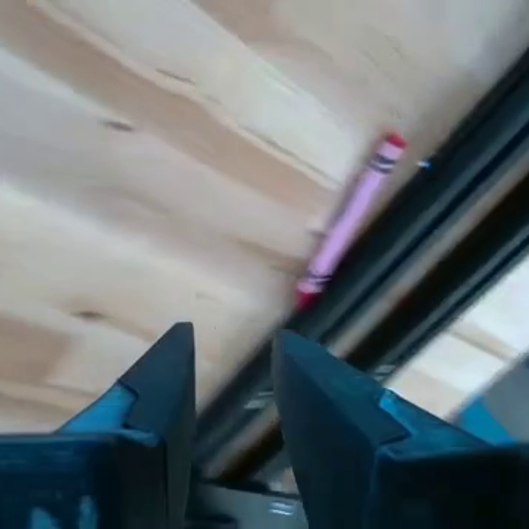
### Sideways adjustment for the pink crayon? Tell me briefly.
52 millimeters to the right to line up with the pink crayon.

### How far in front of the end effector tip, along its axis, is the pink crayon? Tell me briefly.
Something like 112 millimeters.

